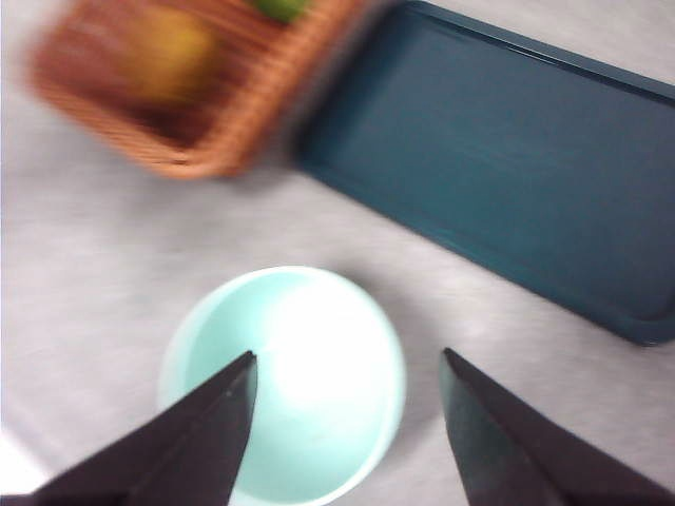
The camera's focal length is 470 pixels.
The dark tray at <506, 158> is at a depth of 0.31 metres.
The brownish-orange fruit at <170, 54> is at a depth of 0.32 metres.
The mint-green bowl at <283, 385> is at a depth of 0.29 metres.
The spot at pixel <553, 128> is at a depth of 0.31 metres.
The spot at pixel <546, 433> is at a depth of 0.08 metres.
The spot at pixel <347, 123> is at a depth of 0.34 metres.
